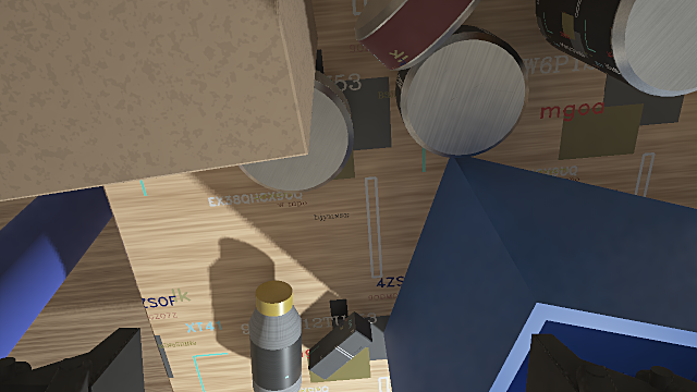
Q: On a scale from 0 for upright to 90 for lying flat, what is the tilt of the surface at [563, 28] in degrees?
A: 0
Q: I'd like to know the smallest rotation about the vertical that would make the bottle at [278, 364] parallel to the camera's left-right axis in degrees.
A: 88
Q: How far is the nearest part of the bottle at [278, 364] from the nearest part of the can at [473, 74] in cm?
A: 16.0
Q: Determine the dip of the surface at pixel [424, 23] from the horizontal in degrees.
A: 13
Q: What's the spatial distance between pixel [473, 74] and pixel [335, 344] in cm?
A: 25.4
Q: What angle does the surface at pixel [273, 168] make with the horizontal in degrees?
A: 0
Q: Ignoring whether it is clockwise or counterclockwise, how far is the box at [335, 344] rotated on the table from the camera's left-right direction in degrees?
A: 47
